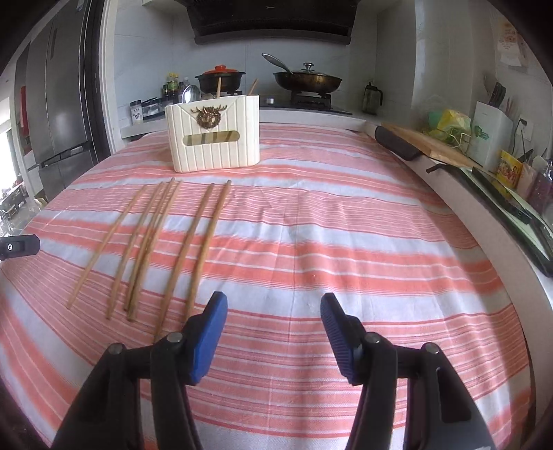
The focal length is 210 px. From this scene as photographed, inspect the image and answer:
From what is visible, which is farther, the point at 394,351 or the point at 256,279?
the point at 256,279

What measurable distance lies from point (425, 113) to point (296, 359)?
0.95 metres

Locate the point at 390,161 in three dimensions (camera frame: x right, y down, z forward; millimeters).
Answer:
(285, -189, 436)

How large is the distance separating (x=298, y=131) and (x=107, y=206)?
55.5 cm

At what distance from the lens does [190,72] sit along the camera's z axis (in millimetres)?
956

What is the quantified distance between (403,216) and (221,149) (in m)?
0.30

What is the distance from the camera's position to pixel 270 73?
38.44 inches

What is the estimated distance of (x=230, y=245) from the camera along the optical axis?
7.99 inches

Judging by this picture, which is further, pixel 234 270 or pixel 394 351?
pixel 234 270

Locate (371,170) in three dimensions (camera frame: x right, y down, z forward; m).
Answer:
(0.191, -0.133, 0.366)

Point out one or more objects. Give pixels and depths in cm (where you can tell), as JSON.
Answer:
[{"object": "wok", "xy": [306, 80], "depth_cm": 69.9}, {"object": "fridge", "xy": [59, 104]}, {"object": "red-lidded pot", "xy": [221, 74], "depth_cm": 73.8}, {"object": "table", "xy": [346, 242], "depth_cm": 20.6}, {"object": "cutting board", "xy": [425, 145], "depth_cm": 31.8}]

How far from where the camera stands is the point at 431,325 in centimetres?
13.0

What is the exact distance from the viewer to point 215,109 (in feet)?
0.92

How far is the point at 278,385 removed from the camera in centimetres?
10.6

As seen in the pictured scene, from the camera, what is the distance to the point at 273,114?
0.66 metres

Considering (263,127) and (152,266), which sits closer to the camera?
(152,266)

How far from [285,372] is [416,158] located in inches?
17.81

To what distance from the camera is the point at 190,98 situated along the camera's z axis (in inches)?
13.57
